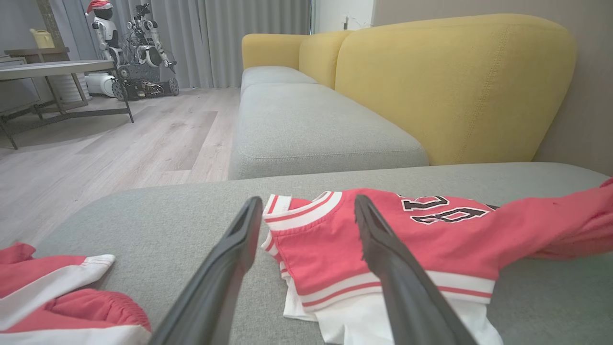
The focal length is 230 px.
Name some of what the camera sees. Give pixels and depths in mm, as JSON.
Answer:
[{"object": "collar", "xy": [297, 218], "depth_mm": 219}]

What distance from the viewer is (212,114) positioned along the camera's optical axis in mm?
2094

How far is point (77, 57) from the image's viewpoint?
2.783 m

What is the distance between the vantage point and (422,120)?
0.751m

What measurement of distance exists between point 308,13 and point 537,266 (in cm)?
374.6

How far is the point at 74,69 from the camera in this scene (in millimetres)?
1358

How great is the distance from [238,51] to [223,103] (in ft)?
3.934

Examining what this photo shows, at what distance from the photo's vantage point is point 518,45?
0.512m

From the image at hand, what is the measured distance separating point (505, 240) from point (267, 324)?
0.210m

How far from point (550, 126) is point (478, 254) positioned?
76.3cm

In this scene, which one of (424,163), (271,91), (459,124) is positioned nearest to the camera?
(459,124)

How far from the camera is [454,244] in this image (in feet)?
0.641

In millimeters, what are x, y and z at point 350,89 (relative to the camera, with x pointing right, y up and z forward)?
(239, 517, 1283)

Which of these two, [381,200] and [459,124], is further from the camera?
[459,124]

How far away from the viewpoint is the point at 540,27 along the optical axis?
507mm

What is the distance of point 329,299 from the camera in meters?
0.188

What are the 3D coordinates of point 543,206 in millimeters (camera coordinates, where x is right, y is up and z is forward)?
(226, -22, 215)

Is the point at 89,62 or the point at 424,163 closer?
the point at 424,163
